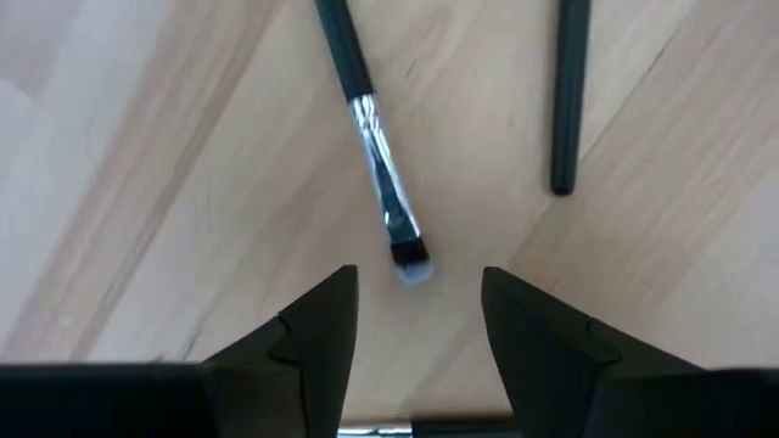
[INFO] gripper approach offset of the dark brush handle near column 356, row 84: 1.8 cm
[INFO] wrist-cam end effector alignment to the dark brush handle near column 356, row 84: 1.9 cm left; 5.2 cm up
